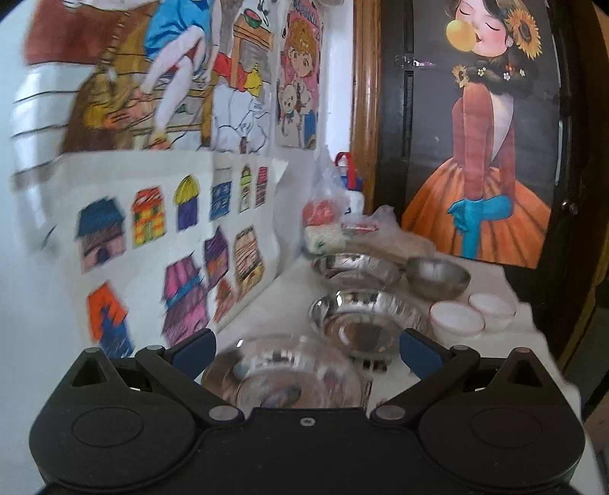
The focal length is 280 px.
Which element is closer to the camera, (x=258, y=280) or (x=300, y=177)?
(x=258, y=280)

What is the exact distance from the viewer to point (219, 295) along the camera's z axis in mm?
360

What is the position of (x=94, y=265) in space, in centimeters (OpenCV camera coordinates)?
(-16.6, 0.3, 17.7)

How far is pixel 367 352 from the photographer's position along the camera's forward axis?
322 millimetres

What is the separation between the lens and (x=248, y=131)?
1.206ft

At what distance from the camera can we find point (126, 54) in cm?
14.7

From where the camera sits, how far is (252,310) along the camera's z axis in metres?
0.43

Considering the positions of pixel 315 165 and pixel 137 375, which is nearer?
pixel 137 375

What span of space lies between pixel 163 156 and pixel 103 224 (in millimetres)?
88

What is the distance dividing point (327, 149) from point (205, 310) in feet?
1.74

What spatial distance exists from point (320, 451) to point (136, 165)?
0.801ft

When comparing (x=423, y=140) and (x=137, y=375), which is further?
(x=423, y=140)

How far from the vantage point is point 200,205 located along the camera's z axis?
295 millimetres

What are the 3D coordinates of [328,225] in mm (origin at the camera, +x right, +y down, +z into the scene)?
(48, -82, 638)

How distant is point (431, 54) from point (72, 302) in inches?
45.02

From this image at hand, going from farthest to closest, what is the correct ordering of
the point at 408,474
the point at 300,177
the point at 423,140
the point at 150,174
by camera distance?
the point at 423,140
the point at 300,177
the point at 150,174
the point at 408,474

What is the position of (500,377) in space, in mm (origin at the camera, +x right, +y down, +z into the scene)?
(57, 34, 65)

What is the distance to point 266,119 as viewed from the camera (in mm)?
404

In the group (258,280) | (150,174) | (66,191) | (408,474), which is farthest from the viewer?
(258,280)

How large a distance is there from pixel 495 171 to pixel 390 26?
0.66 meters

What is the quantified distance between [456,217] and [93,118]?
3.463 ft

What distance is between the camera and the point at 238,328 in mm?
381

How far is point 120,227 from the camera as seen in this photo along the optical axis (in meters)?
0.20
